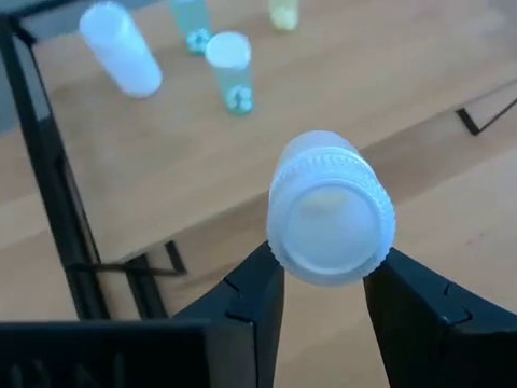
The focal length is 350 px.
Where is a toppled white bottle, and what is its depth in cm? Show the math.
Position in the image: (331, 213)
Edge pixels: (269, 208), (392, 208)
Size in pixels = 392 - 269 = 123 px
True size: about 2.8 cm
Distance = focal length * true size / size in pixels = 350 * 2.8 / 123 = 8.0 cm
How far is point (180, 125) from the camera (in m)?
0.27
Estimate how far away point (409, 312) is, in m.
0.07
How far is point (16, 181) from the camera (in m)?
0.40
